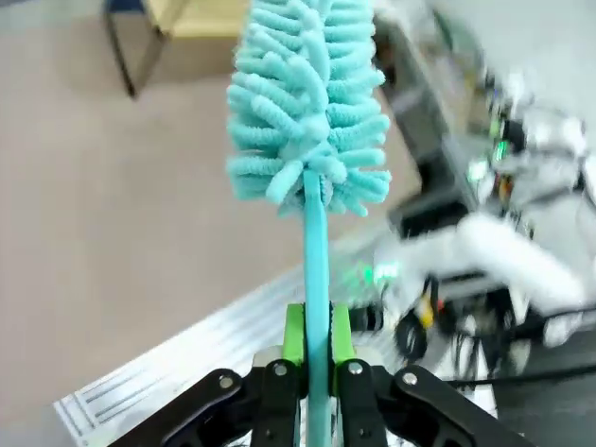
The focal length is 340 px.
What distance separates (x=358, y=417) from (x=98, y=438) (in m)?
0.600

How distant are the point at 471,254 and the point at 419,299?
33.3cm

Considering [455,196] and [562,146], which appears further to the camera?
[455,196]

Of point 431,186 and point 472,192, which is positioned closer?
point 472,192

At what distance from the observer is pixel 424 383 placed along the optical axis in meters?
0.094

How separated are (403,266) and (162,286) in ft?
2.226

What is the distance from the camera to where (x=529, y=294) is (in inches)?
26.34

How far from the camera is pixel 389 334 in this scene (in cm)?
98.7

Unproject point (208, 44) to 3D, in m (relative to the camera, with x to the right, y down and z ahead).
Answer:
(-0.190, -0.382, 0.648)

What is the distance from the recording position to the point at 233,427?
0.093m

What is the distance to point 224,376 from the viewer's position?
99mm

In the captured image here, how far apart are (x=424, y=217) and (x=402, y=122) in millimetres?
1184

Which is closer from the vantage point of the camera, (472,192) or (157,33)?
(157,33)

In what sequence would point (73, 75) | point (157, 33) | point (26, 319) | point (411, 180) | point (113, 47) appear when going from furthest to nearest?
point (411, 180) → point (113, 47) → point (73, 75) → point (157, 33) → point (26, 319)

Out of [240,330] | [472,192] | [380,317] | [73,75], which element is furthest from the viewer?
[472,192]

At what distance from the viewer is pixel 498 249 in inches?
27.52

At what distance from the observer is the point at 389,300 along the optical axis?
988mm

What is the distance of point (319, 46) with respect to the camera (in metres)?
0.135

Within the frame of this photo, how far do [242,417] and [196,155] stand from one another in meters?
0.535

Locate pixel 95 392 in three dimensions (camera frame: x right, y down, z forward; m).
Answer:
(-0.356, 0.295, 0.476)

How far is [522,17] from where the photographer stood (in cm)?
232.0

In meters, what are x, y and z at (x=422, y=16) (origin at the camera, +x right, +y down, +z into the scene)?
(0.797, -1.335, 1.828)

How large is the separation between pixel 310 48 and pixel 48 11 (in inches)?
25.17
